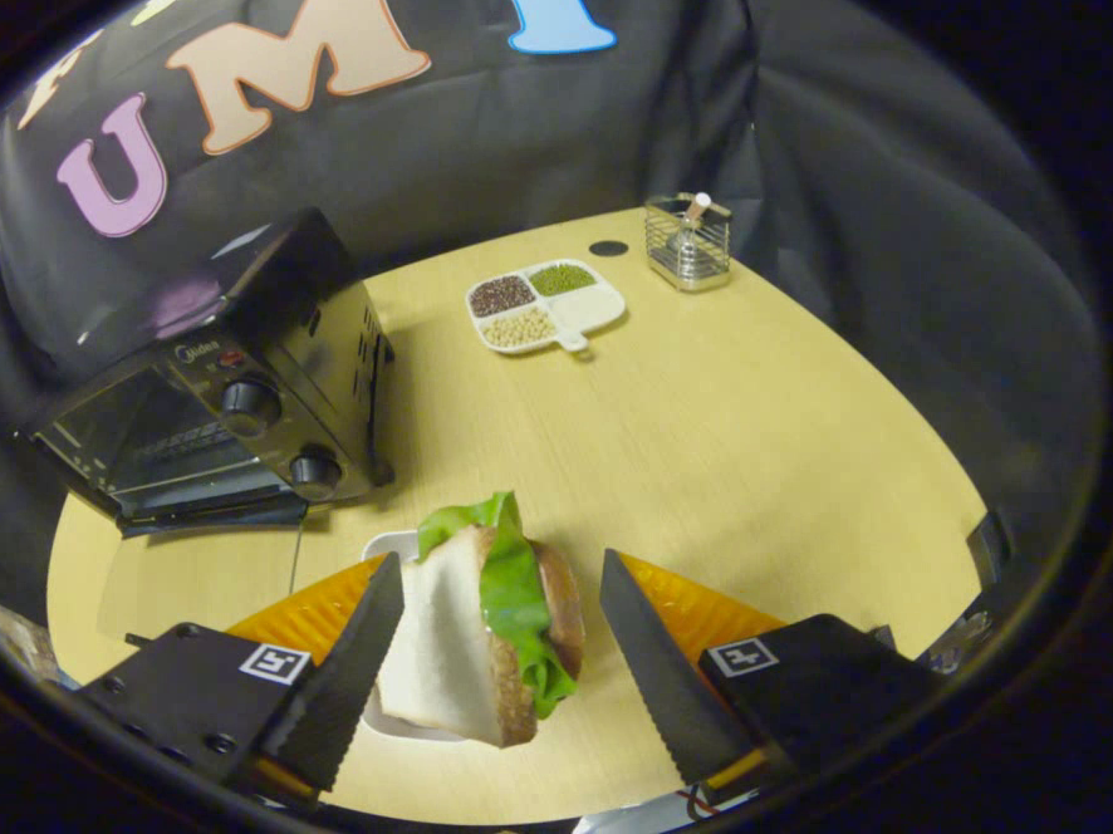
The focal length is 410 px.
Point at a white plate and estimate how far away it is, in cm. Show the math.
Location: (584, 308)
Endpoints: (473, 328), (618, 292)
Size in pixels = √((618 − 473)² + (328 − 292)²) = 149 px
True size ≈ 15.2 cm
Distance = focal length × true size / size in pixels = 410 × 15.2 / 149 = 41.8 cm
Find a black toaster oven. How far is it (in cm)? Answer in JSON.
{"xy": [216, 433], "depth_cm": 33.1}
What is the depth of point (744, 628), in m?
0.078
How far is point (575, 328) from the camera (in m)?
0.365
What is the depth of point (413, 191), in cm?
51.7
